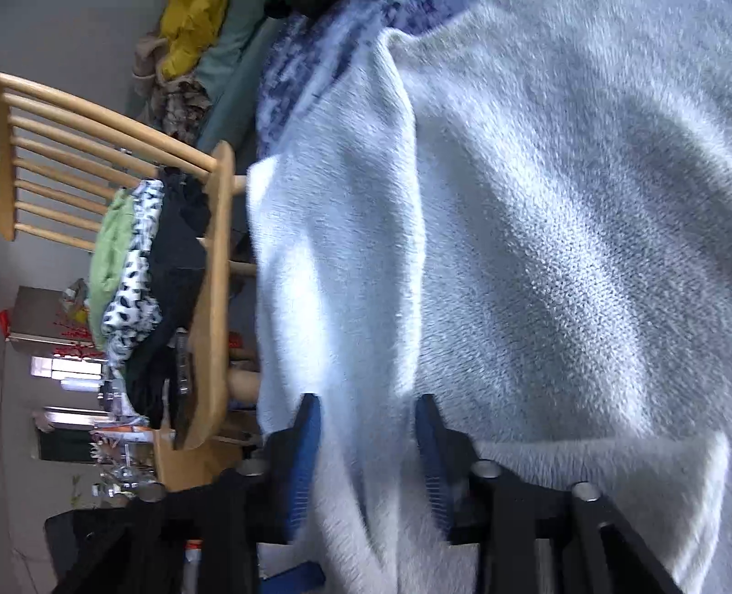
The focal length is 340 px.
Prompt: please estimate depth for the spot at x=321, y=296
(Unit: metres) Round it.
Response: 0.15 metres

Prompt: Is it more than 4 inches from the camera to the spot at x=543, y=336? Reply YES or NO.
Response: NO

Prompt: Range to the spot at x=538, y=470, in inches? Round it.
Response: 3 inches

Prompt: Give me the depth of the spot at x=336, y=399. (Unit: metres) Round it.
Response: 0.13 metres

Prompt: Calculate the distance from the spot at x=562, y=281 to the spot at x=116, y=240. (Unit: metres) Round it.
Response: 0.43 metres

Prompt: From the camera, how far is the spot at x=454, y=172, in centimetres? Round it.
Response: 13 centimetres

